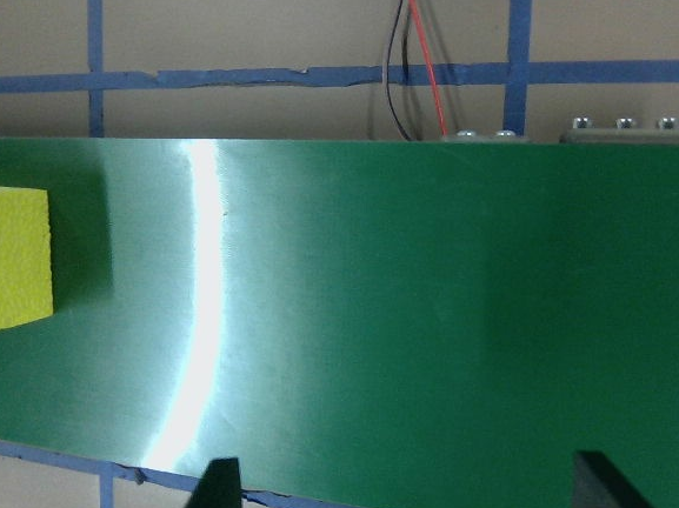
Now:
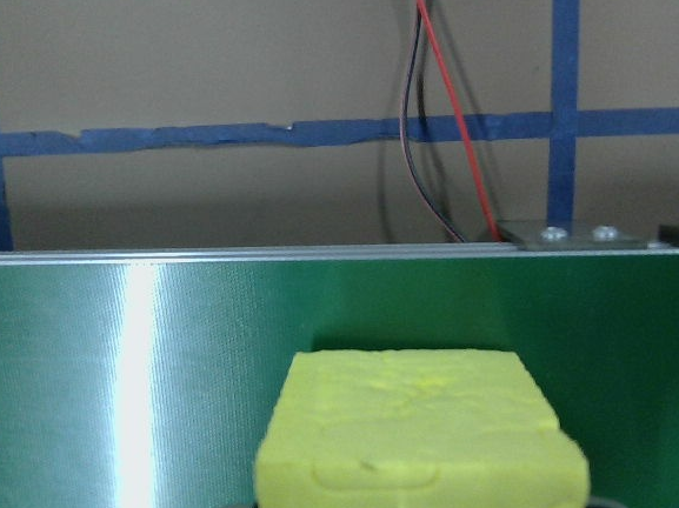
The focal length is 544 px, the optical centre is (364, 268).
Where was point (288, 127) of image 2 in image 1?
[304, 71]
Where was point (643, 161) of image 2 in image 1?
[582, 105]
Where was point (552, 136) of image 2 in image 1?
[508, 82]
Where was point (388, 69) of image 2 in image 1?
[381, 28]
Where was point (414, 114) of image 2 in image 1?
[399, 63]
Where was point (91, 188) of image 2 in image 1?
[160, 114]
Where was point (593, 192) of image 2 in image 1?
[539, 129]
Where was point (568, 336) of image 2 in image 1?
[465, 205]
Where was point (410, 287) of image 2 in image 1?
[352, 163]
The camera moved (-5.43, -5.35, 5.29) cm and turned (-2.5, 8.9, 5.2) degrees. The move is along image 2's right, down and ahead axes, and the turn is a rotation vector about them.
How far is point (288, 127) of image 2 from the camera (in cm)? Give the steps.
Same point in image 1: (304, 71)
Lens distortion: small
With the camera's turn undone = (304, 71) rotated by (2.5, -8.9, -5.2) degrees = (195, 47)
Parallax in x = 195 − 288 = -93 px
Pixels from centre = 195 − 364 = -169 px
Depth = (focal length × move right − pixels from centre × move ahead) ÷ parallax = (544 × (-5.43) − (-169) × 5.29) ÷ (-93) = (-2953.92 − (-894.01)) ÷ (-93) = -2059.91 ÷ (-93) = 22.1 cm
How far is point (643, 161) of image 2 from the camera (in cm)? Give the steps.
Same point in image 1: (582, 105)
Lens distortion: small
With the camera's turn undone = (582, 105) rotated by (2.5, -8.9, -5.2) degrees = (476, 72)
Parallax in x = 476 − 643 = -167 px
Pixels from centre = 476 − 364 = 112 px
Depth = (focal length × move right − pixels from centre × move ahead) ÷ parallax = (544 × (-5.43) − 112 × 5.29) ÷ (-167) = (-2953.92 − 592.48) ÷ (-167) = -3546.4 ÷ (-167) = 21.2 cm
